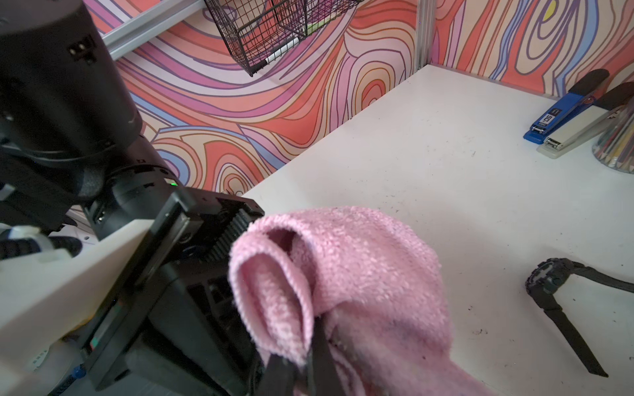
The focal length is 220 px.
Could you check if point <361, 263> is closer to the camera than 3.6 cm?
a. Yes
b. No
b.
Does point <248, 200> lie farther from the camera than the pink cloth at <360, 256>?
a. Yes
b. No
a.
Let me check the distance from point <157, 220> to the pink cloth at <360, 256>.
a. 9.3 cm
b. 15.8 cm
a.
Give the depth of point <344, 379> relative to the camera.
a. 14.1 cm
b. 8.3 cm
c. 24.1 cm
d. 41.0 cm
b.
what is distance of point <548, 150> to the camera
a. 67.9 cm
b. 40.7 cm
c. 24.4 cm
b.
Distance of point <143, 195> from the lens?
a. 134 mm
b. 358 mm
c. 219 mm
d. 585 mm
a.
